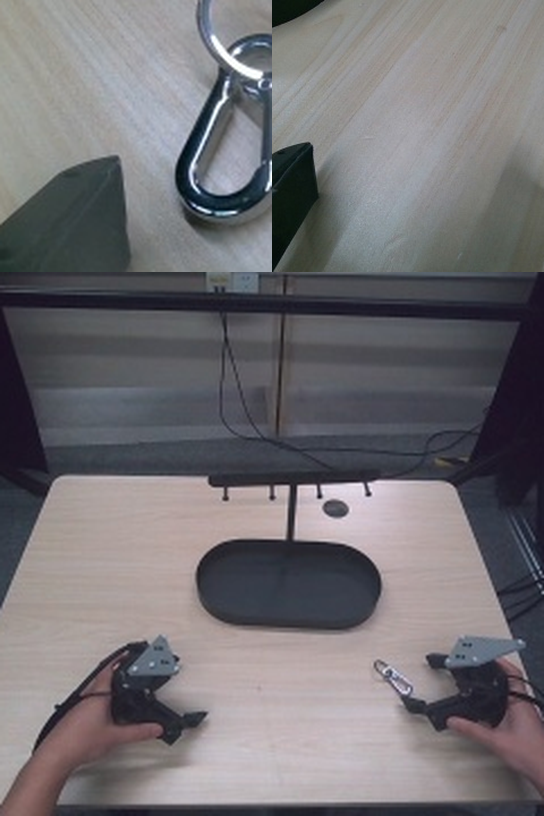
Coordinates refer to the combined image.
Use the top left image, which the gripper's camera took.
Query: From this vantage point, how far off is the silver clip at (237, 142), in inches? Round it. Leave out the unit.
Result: 4
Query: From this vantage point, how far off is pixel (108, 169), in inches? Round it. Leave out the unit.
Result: 3
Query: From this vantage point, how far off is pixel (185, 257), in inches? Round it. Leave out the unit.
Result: 4
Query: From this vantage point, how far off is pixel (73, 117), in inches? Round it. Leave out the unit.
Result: 5
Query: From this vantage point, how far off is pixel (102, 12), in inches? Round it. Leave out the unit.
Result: 6
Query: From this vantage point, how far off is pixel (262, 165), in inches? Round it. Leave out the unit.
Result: 4
